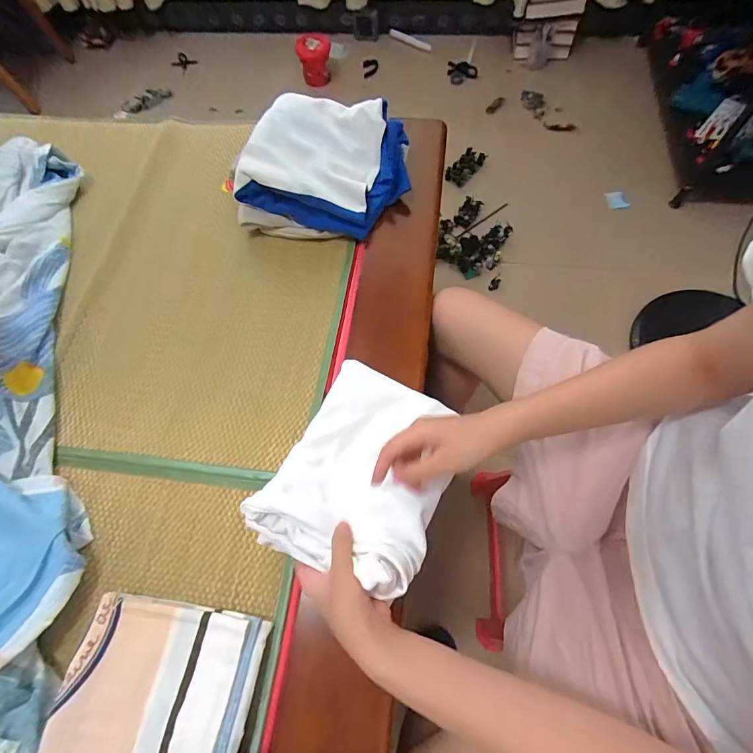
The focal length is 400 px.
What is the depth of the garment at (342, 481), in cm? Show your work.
Endpoints: (405, 386), (314, 569)
Real size ≈ 21.8 cm
Size in the image = √((405 - 314)² + (569 - 386)²) = 204 px
Distance from the camera = focal length · real size / size in the image = 400 · 21.8 / 204 = 42.7 cm
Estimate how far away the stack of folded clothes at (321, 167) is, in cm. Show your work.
Endpoints: (233, 181), (410, 181)
Real size ≈ 30.7 cm
Size in the image = 410 - 233 = 177 px
Distance from the camera = focal length · real size / size in the image = 400 · 30.7 / 177 = 69.4 cm
